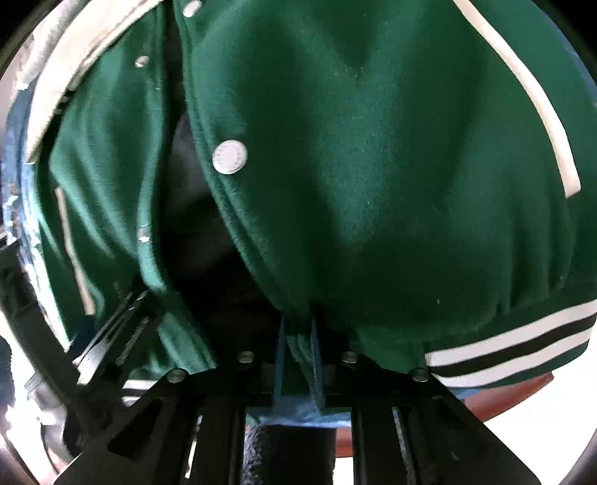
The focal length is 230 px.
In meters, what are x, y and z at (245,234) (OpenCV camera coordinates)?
(-0.023, -0.007, 0.098)

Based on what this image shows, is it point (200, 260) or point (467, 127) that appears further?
point (200, 260)

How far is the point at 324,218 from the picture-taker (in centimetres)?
9.8

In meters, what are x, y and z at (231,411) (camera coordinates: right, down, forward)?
(-0.020, 0.047, 0.054)

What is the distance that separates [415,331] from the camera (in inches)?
4.32

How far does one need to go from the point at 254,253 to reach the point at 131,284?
9.8 cm

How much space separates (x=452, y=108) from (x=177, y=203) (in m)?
0.143

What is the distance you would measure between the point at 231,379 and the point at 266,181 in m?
0.076

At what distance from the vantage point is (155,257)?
112mm

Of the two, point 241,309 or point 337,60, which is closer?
point 337,60

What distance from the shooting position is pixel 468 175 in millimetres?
80

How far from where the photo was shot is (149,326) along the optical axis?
4.29 inches

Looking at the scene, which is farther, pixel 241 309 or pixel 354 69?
pixel 241 309

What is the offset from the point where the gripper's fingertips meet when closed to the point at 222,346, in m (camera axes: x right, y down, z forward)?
(-0.049, 0.023, 0.002)

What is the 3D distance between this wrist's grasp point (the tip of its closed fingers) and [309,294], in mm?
24

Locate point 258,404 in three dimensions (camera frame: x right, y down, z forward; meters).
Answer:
(-0.013, 0.050, 0.062)

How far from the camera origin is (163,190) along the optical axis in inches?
4.18

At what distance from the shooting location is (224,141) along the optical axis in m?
0.083

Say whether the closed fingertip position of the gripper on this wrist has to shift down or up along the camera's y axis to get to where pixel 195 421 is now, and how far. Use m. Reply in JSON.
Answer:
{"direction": "down", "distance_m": 0.020}

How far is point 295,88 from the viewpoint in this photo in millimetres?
77

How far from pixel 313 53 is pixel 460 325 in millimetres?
154

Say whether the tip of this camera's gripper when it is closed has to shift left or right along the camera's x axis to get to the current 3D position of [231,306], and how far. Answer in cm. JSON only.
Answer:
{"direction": "left", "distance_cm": 4.0}

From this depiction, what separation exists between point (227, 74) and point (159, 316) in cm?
13.6

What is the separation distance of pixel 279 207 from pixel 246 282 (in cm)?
4.9

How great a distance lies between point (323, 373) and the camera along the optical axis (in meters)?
0.076
